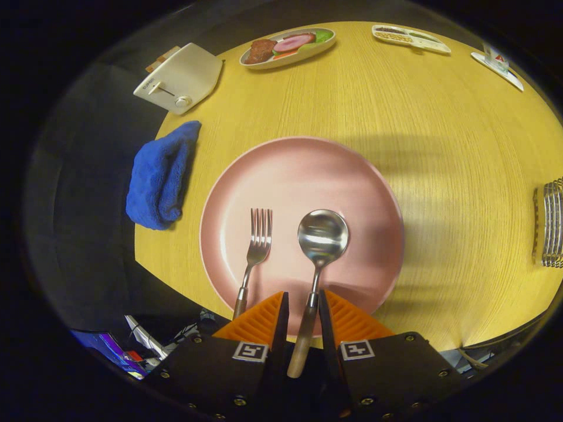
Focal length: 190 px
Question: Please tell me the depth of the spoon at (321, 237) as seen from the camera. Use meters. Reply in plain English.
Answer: Its depth is about 0.152 m.

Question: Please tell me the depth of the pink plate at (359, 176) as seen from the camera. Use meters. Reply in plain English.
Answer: Its depth is about 0.141 m.

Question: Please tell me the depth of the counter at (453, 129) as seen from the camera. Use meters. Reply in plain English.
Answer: Its depth is about 0.111 m.

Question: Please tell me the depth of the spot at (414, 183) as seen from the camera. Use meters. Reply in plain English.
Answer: Its depth is about 0.128 m.

